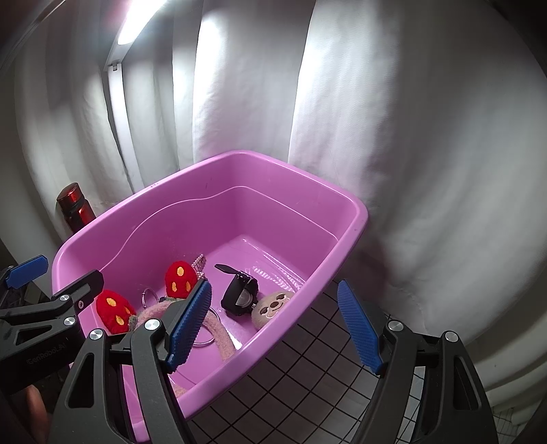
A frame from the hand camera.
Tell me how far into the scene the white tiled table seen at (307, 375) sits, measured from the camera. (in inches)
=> about 10.2 in
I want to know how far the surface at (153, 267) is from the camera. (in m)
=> about 0.304 m
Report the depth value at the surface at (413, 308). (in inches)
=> about 11.3 in
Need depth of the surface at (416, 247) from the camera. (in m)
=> about 0.257 m
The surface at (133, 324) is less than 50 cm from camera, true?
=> yes
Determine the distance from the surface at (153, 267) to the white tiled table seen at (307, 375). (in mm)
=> about 297 mm
